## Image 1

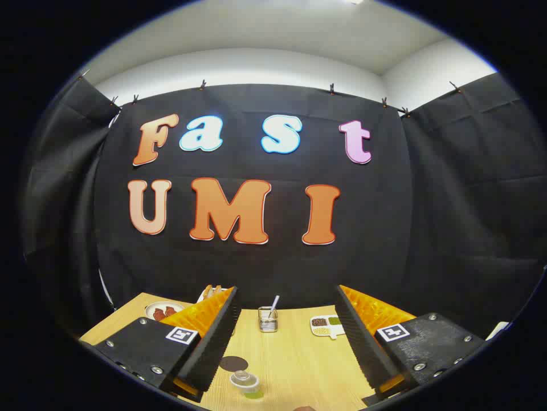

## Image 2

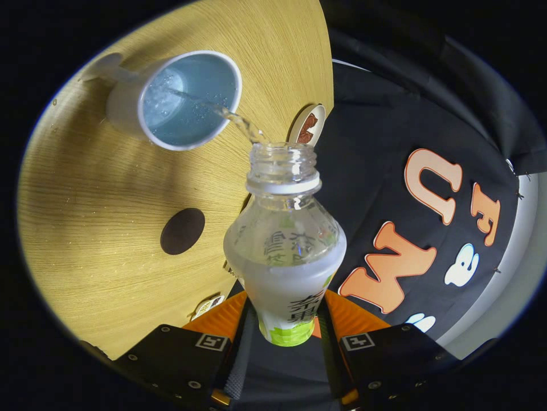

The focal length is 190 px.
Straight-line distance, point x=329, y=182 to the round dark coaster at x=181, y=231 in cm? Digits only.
51.2

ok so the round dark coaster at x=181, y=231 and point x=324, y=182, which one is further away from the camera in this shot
point x=324, y=182

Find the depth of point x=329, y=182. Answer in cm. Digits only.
64.3

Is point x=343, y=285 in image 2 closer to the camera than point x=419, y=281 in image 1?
yes

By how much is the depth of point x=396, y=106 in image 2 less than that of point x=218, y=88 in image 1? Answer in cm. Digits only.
23.2

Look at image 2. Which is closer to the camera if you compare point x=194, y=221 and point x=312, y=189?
point x=312, y=189

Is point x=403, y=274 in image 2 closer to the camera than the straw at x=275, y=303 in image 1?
yes

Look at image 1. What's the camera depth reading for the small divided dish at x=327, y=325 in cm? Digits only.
56.6

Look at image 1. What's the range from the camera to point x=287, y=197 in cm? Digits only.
77.6

